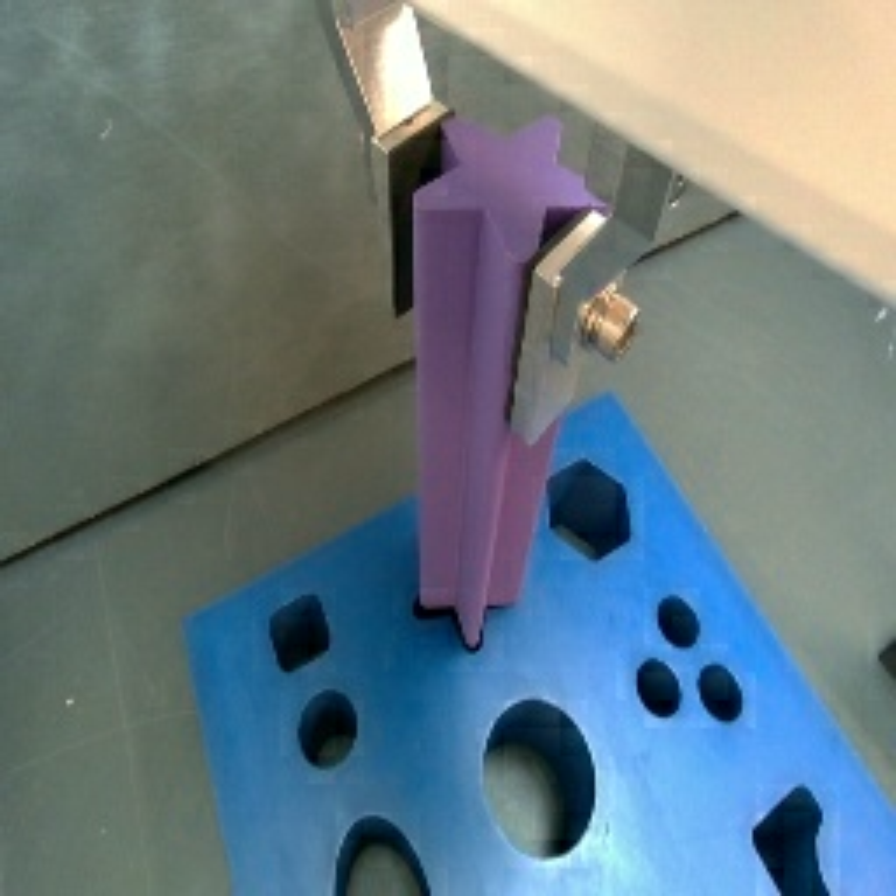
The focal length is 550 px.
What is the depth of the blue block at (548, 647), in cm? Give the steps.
Real size ≈ 25.0 cm
Endpoints: (190, 647), (778, 647)
Size in the image = 778 − 190 = 588 px
Distance = focal length × real size ÷ size in the image = 550 × 25.0 ÷ 588 = 23.4 cm
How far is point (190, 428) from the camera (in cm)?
31.2
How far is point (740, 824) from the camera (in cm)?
20.4
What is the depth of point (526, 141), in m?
0.133
